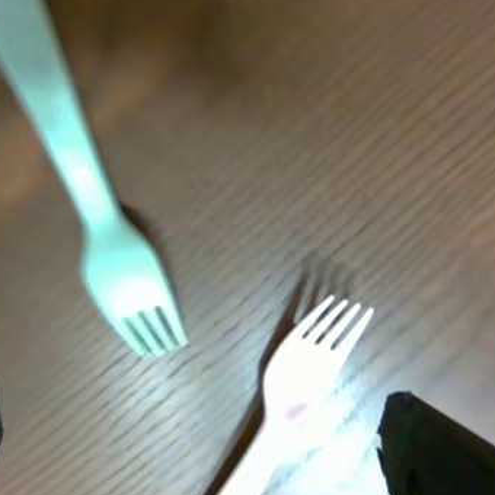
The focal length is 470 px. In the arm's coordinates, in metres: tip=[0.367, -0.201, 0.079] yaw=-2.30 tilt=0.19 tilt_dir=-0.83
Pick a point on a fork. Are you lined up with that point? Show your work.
Fork: pixel (124, 275)
Where the gripper would land: (183, 289)
Gap right in the image ≈ -0.021 m
Gap up in the image ≈ 0.007 m
Image right, in the arm's axes = (cos(yaw), sin(yaw)) = (cos(-2.30), sin(-2.30)) = (-0.666, -0.746)
Image up, in the arm's axes = (-sin(yaw), cos(yaw)) = (0.746, -0.666)
Move = gap right · image right + gap up · image up = -0.021 · (-0.666, -0.746) + 0.007 · (0.746, -0.666) = (0.019, 0.011) m
Target = tip + move = (0.367, -0.201) + (0.019, 0.011) = (0.386, -0.190) m
Length of the move = √(0.019² + 0.011²) = 0.022 m
Lined up (within 0.02 m)? 0.022 ≥ 0.02, so no
